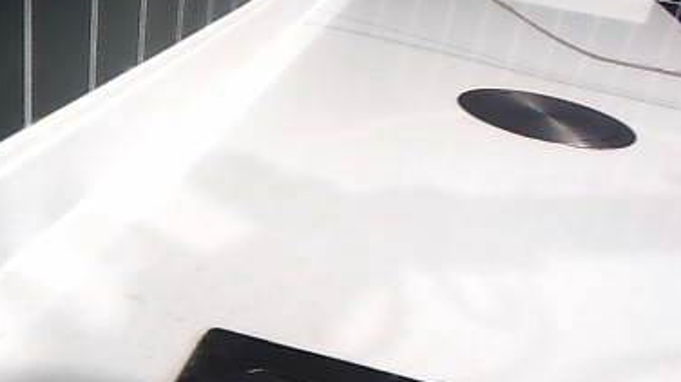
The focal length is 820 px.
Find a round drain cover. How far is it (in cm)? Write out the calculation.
Pixel: (540, 116)
Opposite edges: (461, 97), (635, 140)
Apparent size = sqrt((635 - 461)^2 + (140 - 97)^2) = 179 px
Physical size: about 16.4 cm
Distance from the camera = focal length * physical size / apparent size = 820 * 16.4 / 179 = 75.1 cm
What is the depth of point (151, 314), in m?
0.387
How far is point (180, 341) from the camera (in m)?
0.369
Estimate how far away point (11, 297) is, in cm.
37.9
